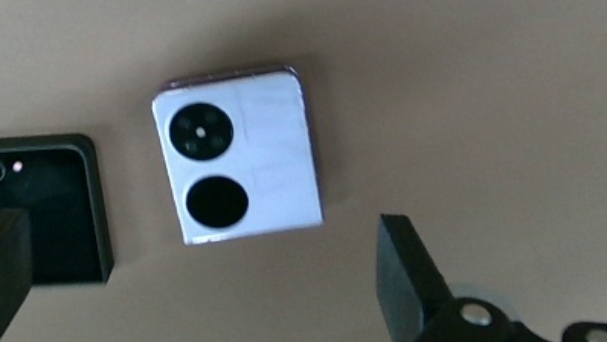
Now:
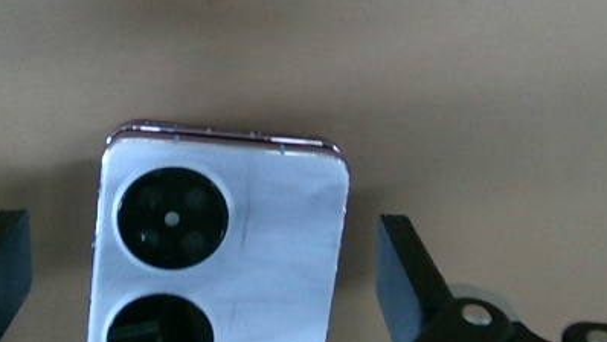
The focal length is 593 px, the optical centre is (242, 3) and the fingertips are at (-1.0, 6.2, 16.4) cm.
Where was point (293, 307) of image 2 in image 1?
[288, 167]
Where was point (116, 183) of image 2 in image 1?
[163, 120]
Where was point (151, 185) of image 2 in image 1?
[183, 117]
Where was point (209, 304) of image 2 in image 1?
[238, 176]
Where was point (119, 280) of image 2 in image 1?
[182, 173]
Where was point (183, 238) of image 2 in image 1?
[211, 141]
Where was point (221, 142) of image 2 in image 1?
[217, 82]
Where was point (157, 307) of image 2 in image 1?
[210, 183]
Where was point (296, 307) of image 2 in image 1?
[290, 166]
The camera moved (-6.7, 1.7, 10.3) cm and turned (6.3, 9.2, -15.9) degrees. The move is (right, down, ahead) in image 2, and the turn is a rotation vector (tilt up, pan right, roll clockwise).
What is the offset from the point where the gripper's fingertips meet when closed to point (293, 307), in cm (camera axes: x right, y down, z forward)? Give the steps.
In image 1: (288, 167)
Lens distortion: small
With the camera's turn undone = (288, 167) rotated by (-6.3, -9.2, 15.9) degrees = (135, 234)
Shift in x = 135 - 293 = -158 px
Pixels from centre = 135 - 242 = -107 px
Depth = (focal length · move right - pixels from centre · move ahead) / shift = (593 · (-6.7) - (-107) · 10.3) / (-158) = (-3973.1 - (-1102.1)) / (-158) = -2871 / (-158) = 18.2 cm
Right of the camera = (x - centre x) · depth / focal length = (293 - 242) · 18.2 / 593 = 1.6 cm
Down from the camera = (y - centre y) · depth / focal length = (307 - 3) · 18.2 / 593 = 9.3 cm
From the fingertips = (right, down, depth) - fingertips = (1.6, 9.3, 18.2) - (-1.0, 6.2, 16.4) = (2.6, 3.1, 1.8) cm
Would closing now pinch that exact spot? no
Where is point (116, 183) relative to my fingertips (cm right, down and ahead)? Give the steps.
In image 1: (163, 120)
Lens distortion: small
With the camera's turn undone = (163, 120) rotated by (-6.3, -9.2, 15.9) degrees = (20, 153)
Shift in x = 20 - 116 = -96 px
Pixels from centre = 20 - 242 = -222 px
Depth = (focal length · move right - pixels from centre · move ahead) / shift = (593 · (-6.7) - (-222) · 10.3) / (-96) = (-3973.1 - (-2286.6)) / (-96) = -1686.5 / (-96) = 17.6 cm
Right of the camera = (x - centre x) · depth / focal length = (116 - 242) · 17.6 / 593 = -3.7 cm
Down from the camera = (y - centre y) · depth / focal length = (183 - 3) · 17.6 / 593 = 5.3 cm
From the fingertips = (right, down, depth) - fingertips = (-3.7, 5.3, 17.6) - (-1.0, 6.2, 16.4) = (-2.7, -0.9, 1.2) cm
Would closing now pinch that exact spot? maybe
